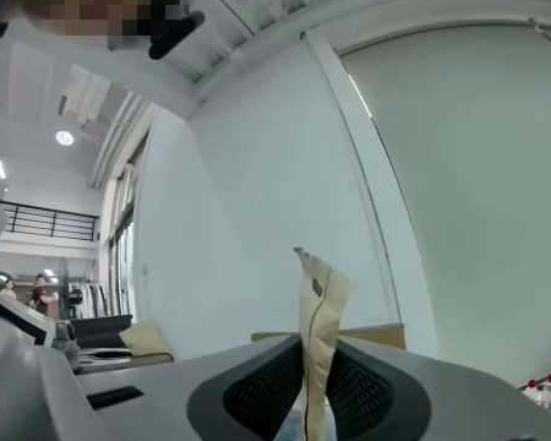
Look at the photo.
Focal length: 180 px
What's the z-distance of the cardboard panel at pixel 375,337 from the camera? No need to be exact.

Around 17 inches.

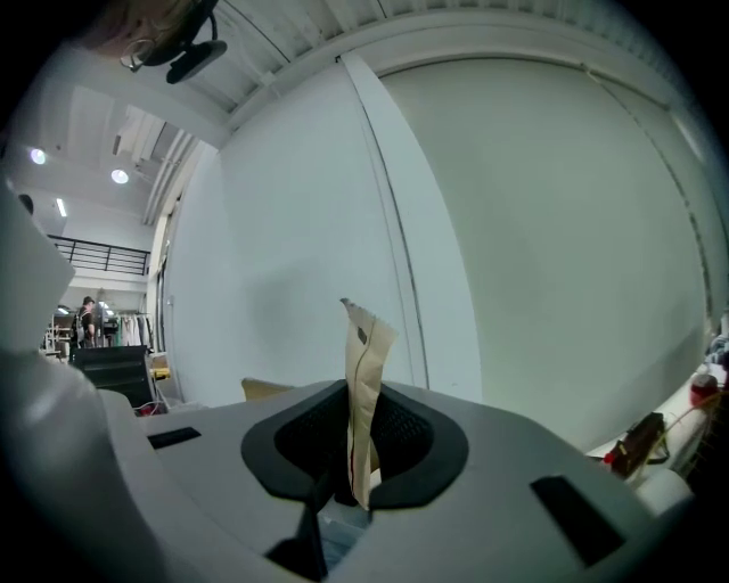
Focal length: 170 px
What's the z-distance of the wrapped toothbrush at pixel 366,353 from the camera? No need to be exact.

Around 3 inches.

